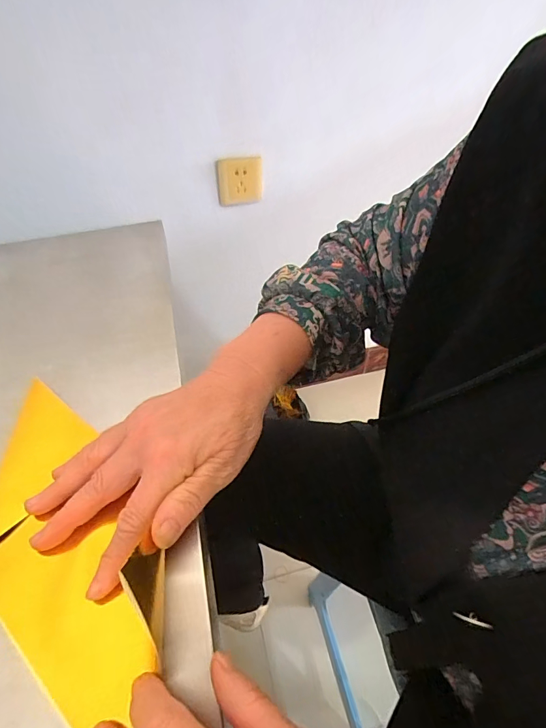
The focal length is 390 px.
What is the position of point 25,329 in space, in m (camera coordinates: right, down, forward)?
(-0.243, -0.034, 0.386)

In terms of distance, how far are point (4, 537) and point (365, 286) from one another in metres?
0.332

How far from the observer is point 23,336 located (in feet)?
1.245

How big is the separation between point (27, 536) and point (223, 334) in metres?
0.823

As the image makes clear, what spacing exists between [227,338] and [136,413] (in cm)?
79.8

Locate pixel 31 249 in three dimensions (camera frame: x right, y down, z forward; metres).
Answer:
(-0.290, -0.138, 0.471)

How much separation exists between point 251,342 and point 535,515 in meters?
0.209

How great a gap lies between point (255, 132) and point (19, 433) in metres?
0.589

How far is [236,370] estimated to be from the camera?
290mm

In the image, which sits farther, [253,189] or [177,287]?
[177,287]

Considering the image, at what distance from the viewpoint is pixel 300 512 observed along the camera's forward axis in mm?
486

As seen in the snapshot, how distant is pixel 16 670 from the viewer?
21.0cm

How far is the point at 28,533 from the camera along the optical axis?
25.3cm

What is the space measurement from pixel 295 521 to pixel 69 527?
299 mm

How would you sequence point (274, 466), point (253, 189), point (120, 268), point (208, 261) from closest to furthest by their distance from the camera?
point (120, 268)
point (274, 466)
point (253, 189)
point (208, 261)

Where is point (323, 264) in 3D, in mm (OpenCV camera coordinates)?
(46, -91, 358)

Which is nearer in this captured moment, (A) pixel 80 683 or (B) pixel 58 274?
(A) pixel 80 683

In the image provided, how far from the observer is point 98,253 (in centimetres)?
46.0

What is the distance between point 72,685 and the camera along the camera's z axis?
204 millimetres

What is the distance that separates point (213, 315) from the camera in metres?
1.014

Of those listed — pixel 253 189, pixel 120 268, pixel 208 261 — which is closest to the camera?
pixel 120 268

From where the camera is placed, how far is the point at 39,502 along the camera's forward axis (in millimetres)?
260

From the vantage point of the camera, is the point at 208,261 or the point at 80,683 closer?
the point at 80,683
